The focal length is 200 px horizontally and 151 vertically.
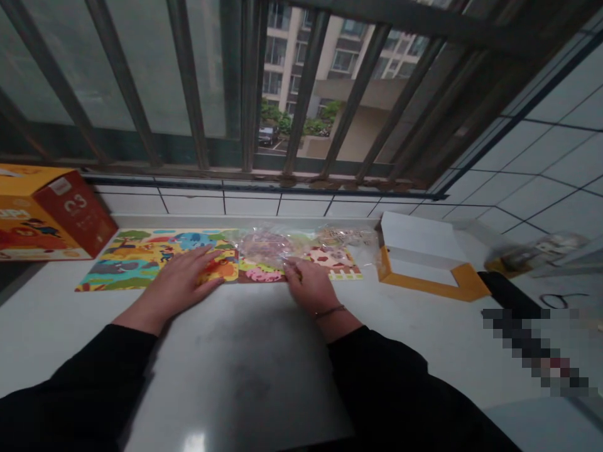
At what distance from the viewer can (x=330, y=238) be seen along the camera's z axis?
0.60m

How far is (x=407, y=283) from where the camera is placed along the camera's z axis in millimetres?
496

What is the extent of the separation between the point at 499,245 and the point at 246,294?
31.47 inches

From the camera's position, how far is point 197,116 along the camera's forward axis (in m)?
0.36

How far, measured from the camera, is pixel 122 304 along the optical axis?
0.34 meters

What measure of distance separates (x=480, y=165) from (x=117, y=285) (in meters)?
0.93

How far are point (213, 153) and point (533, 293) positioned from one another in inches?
39.36

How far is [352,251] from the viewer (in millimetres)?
591

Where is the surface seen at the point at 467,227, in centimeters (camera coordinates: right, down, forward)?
(60.1, 0.9, 80.5)

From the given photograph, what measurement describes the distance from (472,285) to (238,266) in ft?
1.84

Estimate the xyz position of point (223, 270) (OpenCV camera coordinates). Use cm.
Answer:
(-18.3, 13.9, 45.3)

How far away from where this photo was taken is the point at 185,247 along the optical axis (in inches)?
19.12

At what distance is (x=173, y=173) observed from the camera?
16.86 inches

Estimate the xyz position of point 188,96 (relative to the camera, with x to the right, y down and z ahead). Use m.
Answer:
(-0.199, -0.301, 0.335)

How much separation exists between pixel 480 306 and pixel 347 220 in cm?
39.6

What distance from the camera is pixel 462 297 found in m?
0.50

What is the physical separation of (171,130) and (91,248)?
0.40m

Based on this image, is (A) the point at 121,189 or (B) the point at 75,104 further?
(A) the point at 121,189

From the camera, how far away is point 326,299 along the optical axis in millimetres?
365
